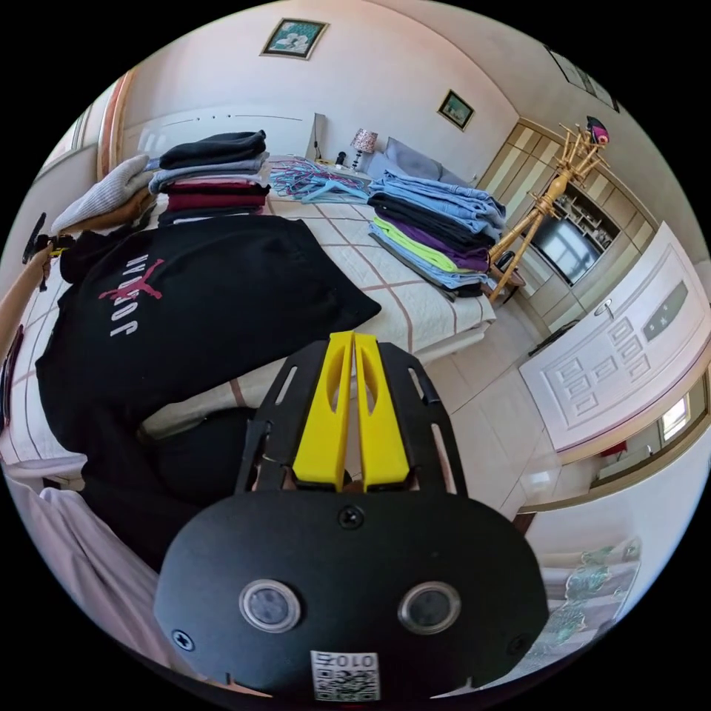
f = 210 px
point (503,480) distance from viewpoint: 31.1 inches.
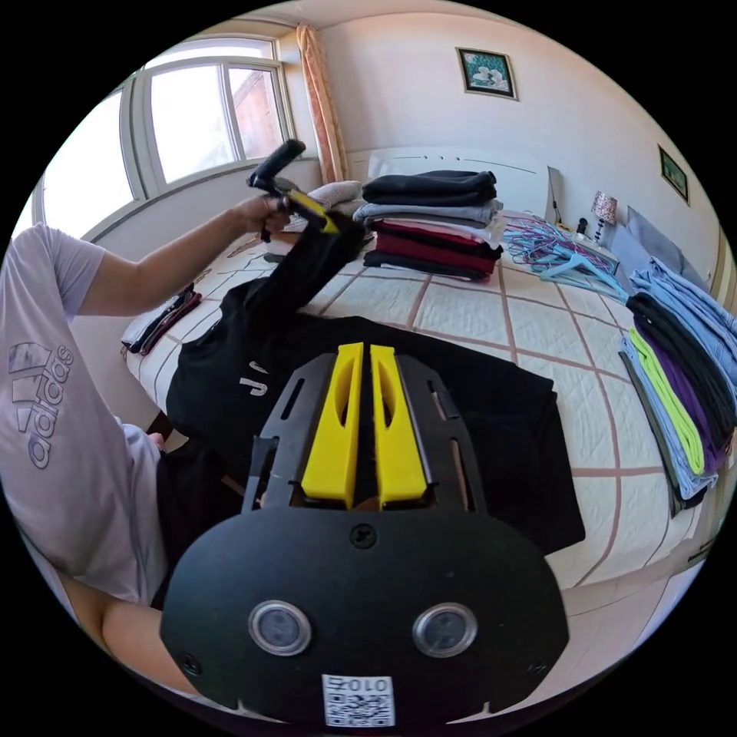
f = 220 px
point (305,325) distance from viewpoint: 12.3 inches.
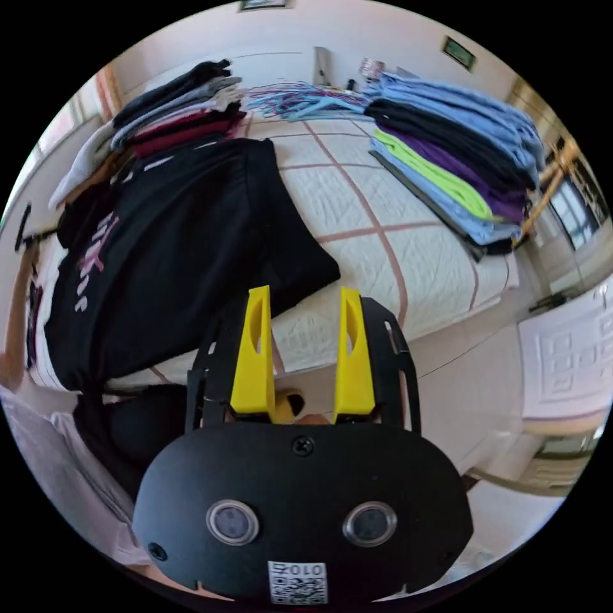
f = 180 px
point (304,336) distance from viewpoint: 7.0 inches.
